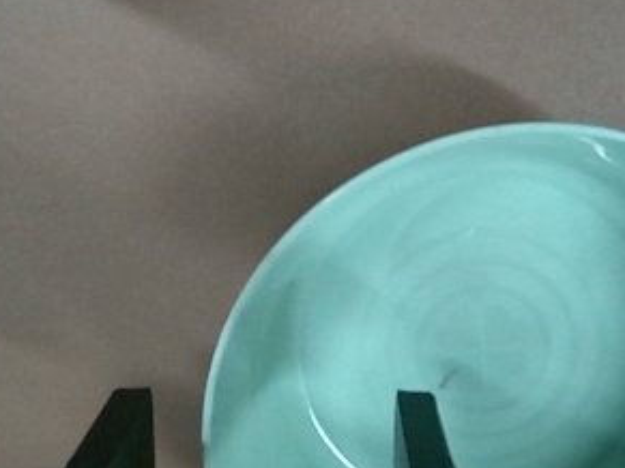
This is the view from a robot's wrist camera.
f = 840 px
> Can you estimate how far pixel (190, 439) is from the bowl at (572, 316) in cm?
9.7cm
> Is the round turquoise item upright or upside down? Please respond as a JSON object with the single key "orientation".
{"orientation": "upright"}
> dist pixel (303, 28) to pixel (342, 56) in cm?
1.1cm
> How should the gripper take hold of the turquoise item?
Gently, by its rim
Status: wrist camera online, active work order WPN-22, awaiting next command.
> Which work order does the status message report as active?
WPN-22
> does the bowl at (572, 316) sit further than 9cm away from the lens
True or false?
true
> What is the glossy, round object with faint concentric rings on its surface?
A shallow dish
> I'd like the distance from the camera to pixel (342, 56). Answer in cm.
18.4cm
